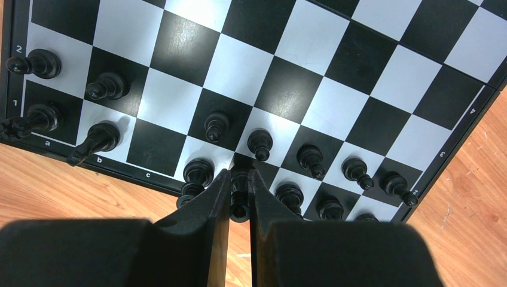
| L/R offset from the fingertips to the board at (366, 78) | 2.9 inches right. |
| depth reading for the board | 5.9 inches. |
